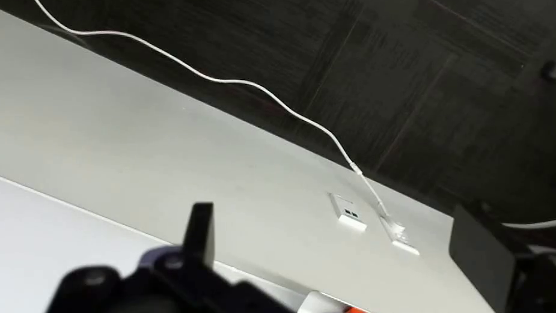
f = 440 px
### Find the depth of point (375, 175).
Estimated at 149 centimeters.

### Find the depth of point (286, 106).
Estimated at 136 centimeters.

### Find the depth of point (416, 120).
Estimated at 143 centimeters.

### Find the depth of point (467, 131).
Estimated at 146 centimeters.

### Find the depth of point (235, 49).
Estimated at 129 centimeters.

